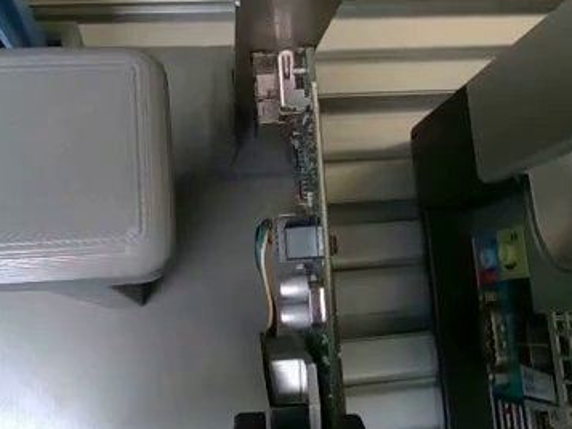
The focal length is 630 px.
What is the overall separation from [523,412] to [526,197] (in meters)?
0.06

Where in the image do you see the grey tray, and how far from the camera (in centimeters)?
(48, 168), 7.3 centimeters

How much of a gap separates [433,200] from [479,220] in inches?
0.67

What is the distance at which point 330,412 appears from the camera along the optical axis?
132 mm

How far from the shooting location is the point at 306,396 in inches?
5.22

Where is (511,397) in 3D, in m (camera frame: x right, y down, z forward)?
(0.069, 0.056, 0.196)

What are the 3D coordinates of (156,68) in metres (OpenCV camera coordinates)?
(-0.017, -0.019, 0.079)

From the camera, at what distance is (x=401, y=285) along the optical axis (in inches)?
9.01

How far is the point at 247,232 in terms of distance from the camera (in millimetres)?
218

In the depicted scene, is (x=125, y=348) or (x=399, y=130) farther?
(x=399, y=130)

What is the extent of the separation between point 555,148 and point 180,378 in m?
0.13

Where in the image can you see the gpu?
[302,208]

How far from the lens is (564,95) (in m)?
0.14

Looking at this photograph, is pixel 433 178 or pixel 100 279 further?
pixel 433 178

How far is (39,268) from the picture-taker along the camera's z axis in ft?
0.24

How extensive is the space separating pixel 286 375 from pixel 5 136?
0.08m

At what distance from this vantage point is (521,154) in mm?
163

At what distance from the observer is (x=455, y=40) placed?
0.25 metres

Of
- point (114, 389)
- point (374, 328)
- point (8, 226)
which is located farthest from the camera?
point (374, 328)
